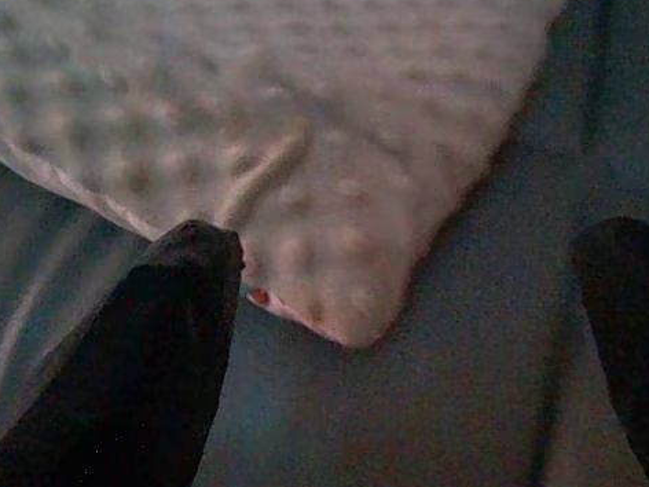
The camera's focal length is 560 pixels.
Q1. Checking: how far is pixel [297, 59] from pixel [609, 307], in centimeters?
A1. 16.4

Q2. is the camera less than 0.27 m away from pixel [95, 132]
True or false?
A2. True.

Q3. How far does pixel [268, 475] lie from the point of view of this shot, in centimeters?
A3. 19.0

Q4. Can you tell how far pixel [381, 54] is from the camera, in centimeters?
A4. 23.4

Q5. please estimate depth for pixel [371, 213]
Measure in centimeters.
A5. 18.3

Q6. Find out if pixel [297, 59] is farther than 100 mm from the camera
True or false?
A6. True.

